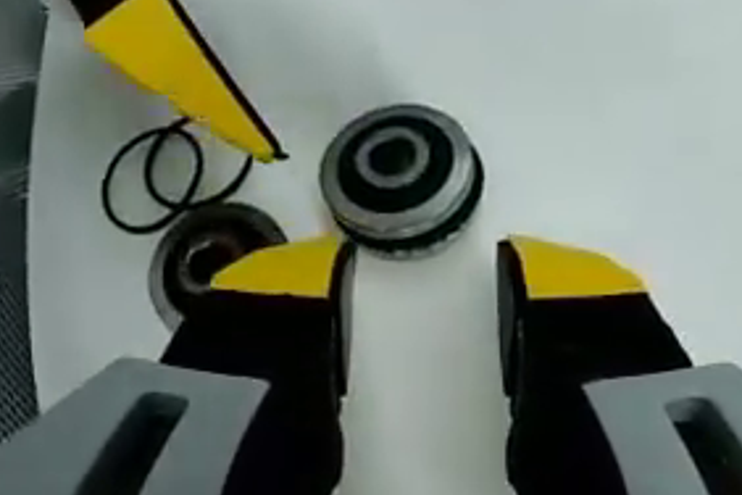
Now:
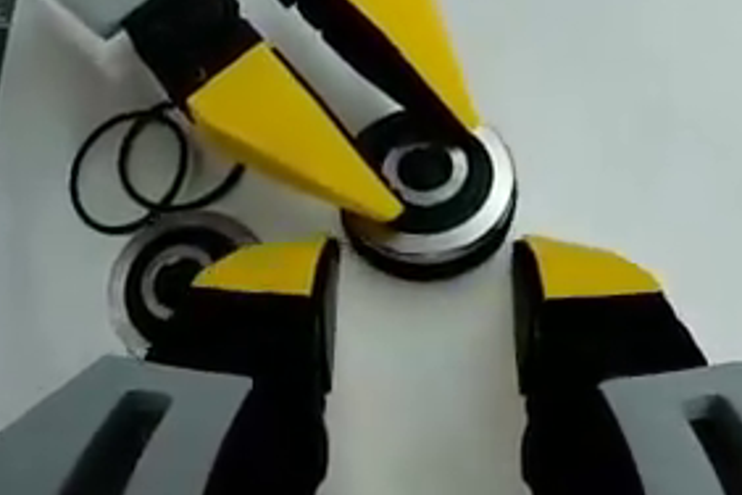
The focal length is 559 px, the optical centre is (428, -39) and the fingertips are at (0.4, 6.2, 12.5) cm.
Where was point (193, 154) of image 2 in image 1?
[206, 157]
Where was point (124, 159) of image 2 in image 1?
[149, 168]
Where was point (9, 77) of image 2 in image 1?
[41, 113]
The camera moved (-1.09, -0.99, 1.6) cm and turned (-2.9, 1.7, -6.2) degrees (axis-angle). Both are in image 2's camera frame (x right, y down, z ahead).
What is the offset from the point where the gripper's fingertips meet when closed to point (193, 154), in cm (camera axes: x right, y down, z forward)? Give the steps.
In image 1: (206, 157)
Lens distortion: large, but it has little effect on this depth
Corrected for the turn = (206, 157) rotated by (2.9, -1.7, 6.2) degrees = (172, 102)
Disparity in y = 102 - 154 = -52 px
Pixels from centre = 102 - (-39) = 141 px
Depth = (focal length · move down - pixels from centre · move ahead) / disparity = (559 · (-0.99) - 141 · 1.6) / (-52) = (-553.41 - 225.6) / (-52) = -779.01 / (-52) = 15.0 cm
Right of the camera ≈ -7.0 cm
Down from the camera ≈ 5.8 cm
From the fingertips = (right, down, depth) - fingertips = (-7.0, 5.8, 15.0) - (0.4, 6.2, 12.5) = (-7.4, -0.4, 2.5) cm
Would the fingertips close on that exact spot? no
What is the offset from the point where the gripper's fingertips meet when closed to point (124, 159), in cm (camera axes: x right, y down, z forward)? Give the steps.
In image 1: (149, 168)
Lens distortion: too large to triangulate
Depth by eye ≈ 14.6 cm
Right of the camera ≈ -9.3 cm
Down from the camera ≈ 6.1 cm
From the fingertips = (right, down, depth) - fingertips = (-9.3, 6.1, 14.6) - (0.4, 6.2, 12.5) = (-9.7, -0.1, 2.1) cm
Would the fingertips close on that exact spot? no
